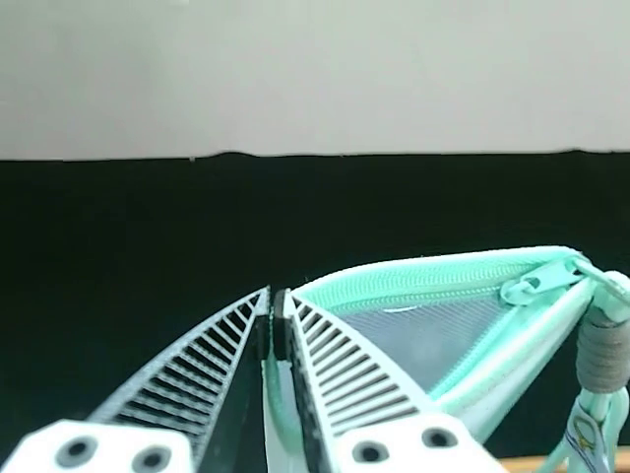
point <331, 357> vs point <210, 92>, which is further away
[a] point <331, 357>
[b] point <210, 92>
[b] point <210, 92>
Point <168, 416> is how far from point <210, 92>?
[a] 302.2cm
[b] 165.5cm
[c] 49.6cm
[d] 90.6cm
[c] 49.6cm
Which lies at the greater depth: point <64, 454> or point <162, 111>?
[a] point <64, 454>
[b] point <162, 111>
[b] point <162, 111>
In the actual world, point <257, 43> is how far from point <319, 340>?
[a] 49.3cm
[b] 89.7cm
[a] 49.3cm
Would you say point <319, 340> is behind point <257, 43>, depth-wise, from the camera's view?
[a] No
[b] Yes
[a] No
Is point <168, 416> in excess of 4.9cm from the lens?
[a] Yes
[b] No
[a] Yes
